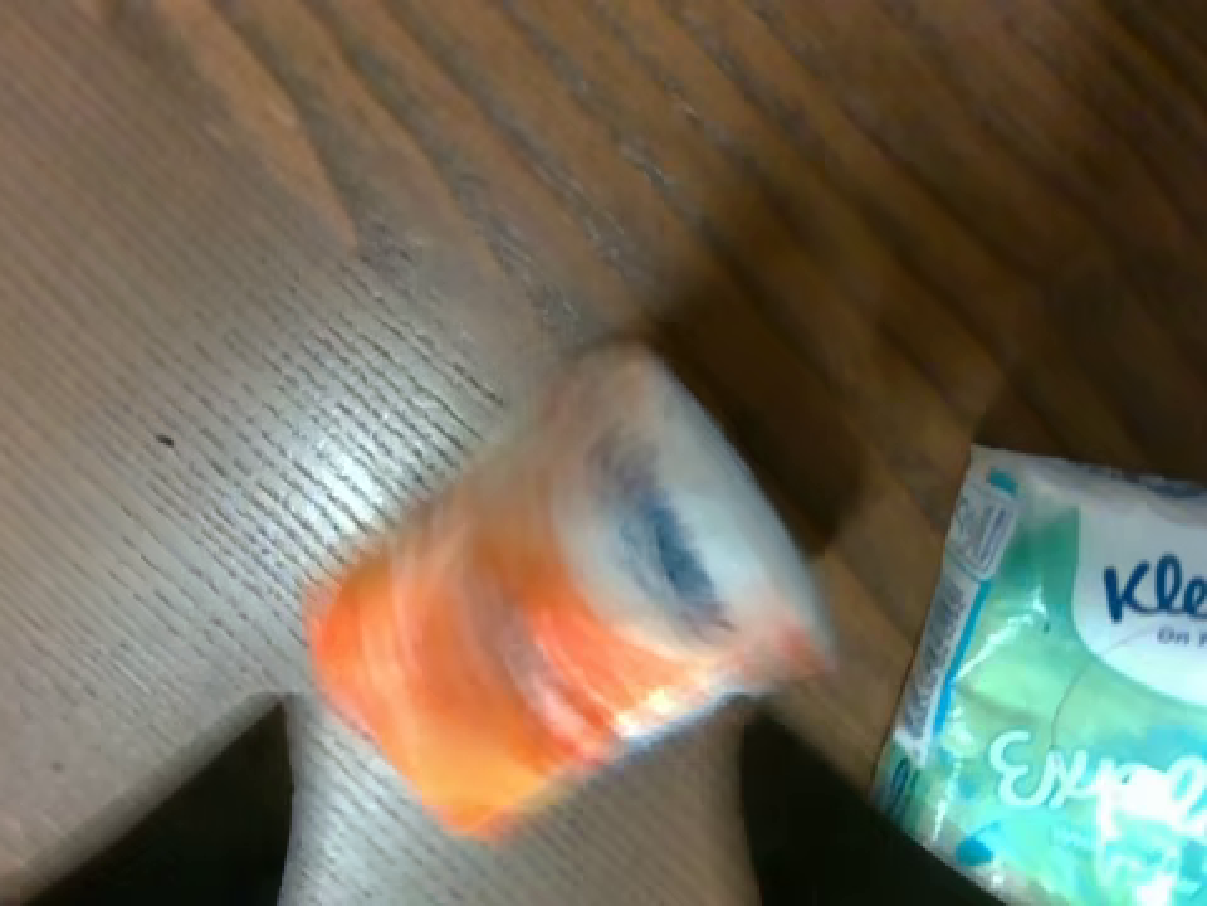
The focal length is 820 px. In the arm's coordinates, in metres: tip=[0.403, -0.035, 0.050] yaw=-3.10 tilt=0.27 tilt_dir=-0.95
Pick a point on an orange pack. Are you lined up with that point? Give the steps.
Orange pack: pixel (584, 600)
Where the gripper would land: (519, 676)
Gap right in the picture ≈ 0.008 m
Gap up in the picture ≈ 0.012 m
Picture right, in the arm's axes = (cos(yaw), sin(yaw)) = (cos(-3.10), sin(-3.10)) = (-0.999, -0.042)
Picture up, in the arm's axes = (-sin(yaw), cos(yaw)) = (0.042, -0.999)
Move = gap right × picture right + gap up × picture up = 0.008 × (-0.999, -0.042) + 0.012 × (0.042, -0.999) = (-0.007, -0.012) m
Target = tip + move = (0.403, -0.035) + (-0.007, -0.012) = (0.396, -0.047) m
Distance to move = √((-0.007)² + (-0.012)²) = 0.014 m
Lined up (within 0.02 m)? 0.014 < 0.02, so yes
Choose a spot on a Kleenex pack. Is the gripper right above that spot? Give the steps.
Kleenex pack: pixel (1092, 768)
Where the gripper would land: (519, 676)
Gap right in the picture ≈ 0.080 m
Gap up in the picture ≈ -0.014 m
Picture right, in the arm's axes = (cos(yaw), sin(yaw)) = (cos(-3.10), sin(-3.10)) = (-0.999, -0.042)
Picture up, in the arm's axes = (-sin(yaw), cos(yaw)) = (0.042, -0.999)
Move = gap right × picture right + gap up × picture up = 0.080 × (-0.999, -0.042) + (-0.014) × (0.042, -0.999) = (-0.081, 0.011) m
Target = tip + move = (0.403, -0.035) + (-0.081, 0.011) = (0.322, -0.024) m
Distance to move = √((-0.081)² + 0.011²) = 0.082 m
Lined up (within 0.02 m)? 0.082 ≥ 0.02, so no
